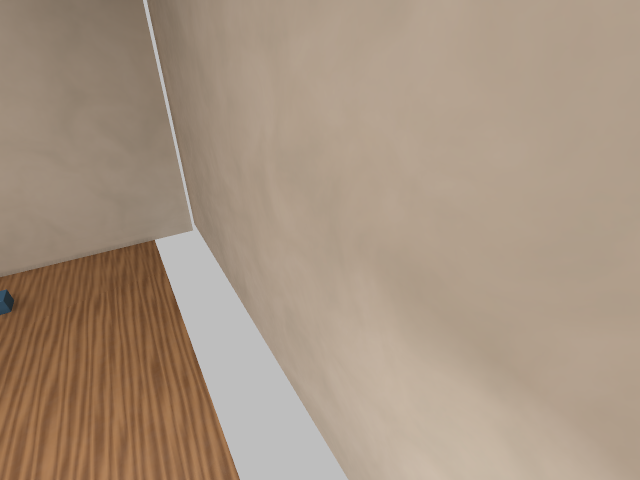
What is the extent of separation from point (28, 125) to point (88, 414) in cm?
216.5

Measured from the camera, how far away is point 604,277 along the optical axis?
417 millimetres

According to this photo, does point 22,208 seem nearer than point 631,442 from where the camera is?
No

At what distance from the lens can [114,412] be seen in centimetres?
172.0

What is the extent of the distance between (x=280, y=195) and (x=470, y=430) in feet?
3.247

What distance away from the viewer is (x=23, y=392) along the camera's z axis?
1.797 m

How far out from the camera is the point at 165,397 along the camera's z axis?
1803mm

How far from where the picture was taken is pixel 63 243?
279.1cm

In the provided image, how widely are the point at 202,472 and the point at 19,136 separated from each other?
272.2cm

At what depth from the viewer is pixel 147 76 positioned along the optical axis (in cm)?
255.9

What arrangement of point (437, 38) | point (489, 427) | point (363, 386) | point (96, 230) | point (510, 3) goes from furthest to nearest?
point (96, 230), point (363, 386), point (489, 427), point (437, 38), point (510, 3)

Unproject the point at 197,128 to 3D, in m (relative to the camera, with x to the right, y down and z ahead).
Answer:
(-0.883, -0.804, 2.166)

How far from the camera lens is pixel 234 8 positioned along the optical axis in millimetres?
1153

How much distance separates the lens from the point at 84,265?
2828 mm

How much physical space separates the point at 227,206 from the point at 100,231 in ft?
5.708

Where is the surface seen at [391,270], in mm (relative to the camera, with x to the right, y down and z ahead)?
(188, 80, 792)

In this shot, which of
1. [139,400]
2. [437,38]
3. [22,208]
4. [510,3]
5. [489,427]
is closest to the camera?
[510,3]

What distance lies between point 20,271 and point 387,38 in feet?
11.802

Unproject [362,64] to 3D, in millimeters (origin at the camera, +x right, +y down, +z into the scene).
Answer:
(97, -400, 685)

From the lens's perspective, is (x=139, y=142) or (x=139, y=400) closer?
(x=139, y=400)

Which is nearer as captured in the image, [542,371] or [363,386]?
[542,371]

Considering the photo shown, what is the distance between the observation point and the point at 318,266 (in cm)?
114.1

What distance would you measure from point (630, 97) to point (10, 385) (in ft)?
9.480
